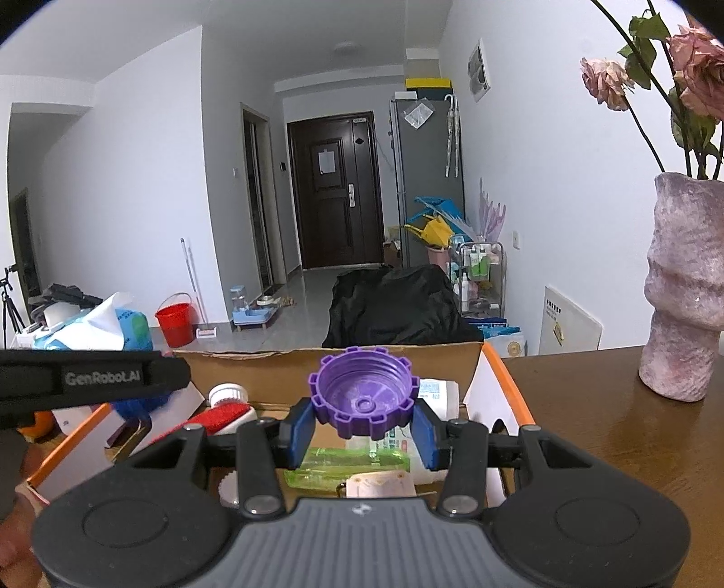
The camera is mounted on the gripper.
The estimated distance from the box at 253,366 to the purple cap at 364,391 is 0.7 feet.
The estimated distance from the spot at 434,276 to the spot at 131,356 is 4.4 feet.
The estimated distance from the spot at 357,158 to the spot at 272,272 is 6.3 feet.
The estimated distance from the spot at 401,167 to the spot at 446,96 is 2.6 feet.
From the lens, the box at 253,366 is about 1.1 feet away.
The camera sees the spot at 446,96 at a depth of 7.5 feet.
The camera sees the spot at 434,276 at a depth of 4.5 feet.
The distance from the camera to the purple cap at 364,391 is 0.5 feet.
